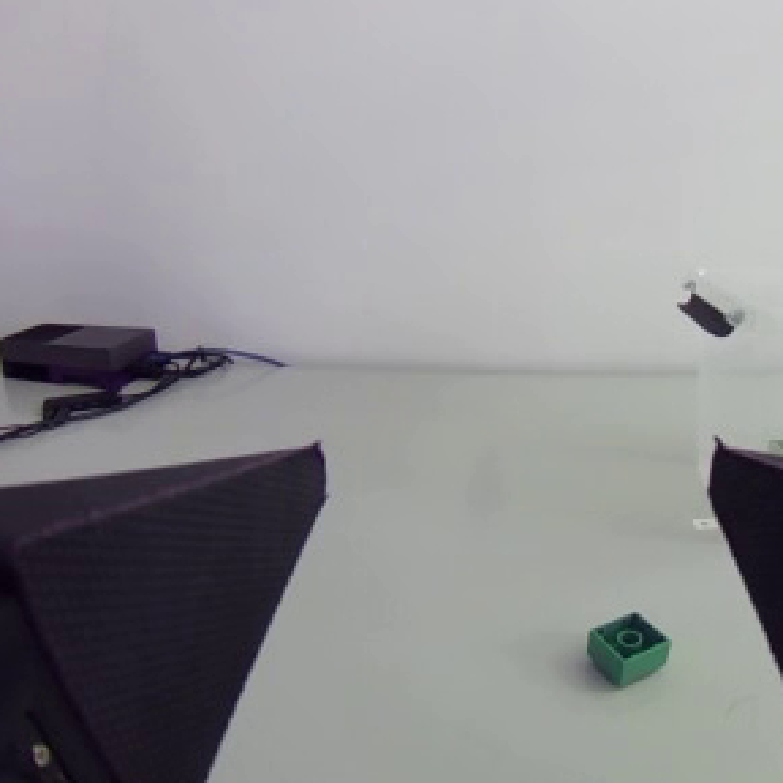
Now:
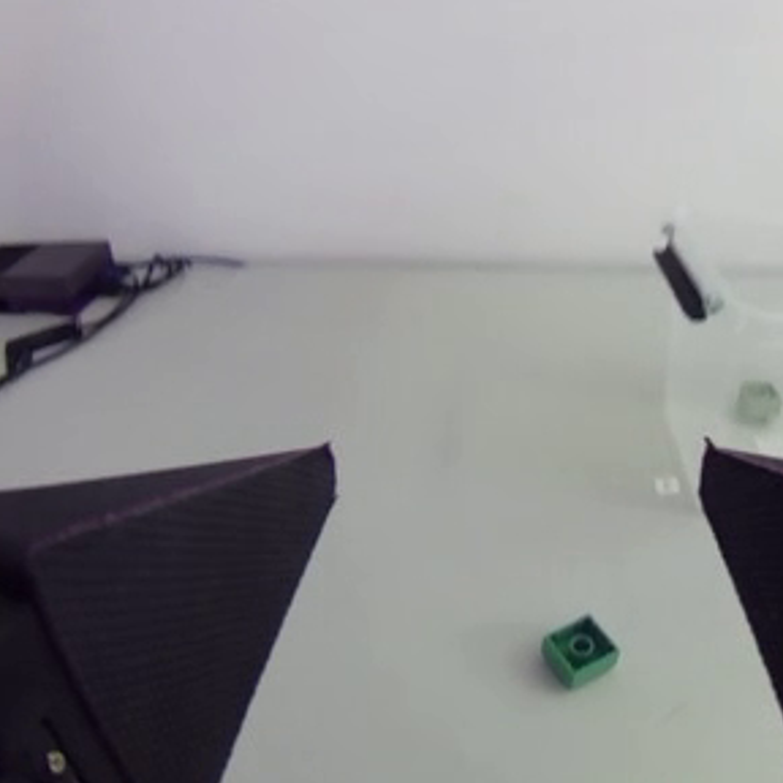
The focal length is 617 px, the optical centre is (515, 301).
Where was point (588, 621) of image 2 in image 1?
[635, 617]
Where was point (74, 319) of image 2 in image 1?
[114, 391]
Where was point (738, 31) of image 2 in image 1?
[742, 137]
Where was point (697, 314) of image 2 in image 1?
[722, 332]
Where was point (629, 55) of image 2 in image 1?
[645, 165]
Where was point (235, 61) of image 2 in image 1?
[287, 168]
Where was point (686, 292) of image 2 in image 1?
[712, 320]
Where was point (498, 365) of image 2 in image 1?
[533, 439]
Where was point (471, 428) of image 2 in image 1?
[508, 483]
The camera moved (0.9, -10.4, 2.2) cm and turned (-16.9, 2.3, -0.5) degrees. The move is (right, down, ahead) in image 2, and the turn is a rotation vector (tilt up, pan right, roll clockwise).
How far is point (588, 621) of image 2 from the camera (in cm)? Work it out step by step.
Match in image 1: (635, 617)
Lens distortion: too large to triangulate
Estimated depth ≈ 31.6 cm
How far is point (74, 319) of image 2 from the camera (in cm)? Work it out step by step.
Match in image 1: (114, 391)
Lens distortion: too large to triangulate
Estimated depth ≈ 61.1 cm
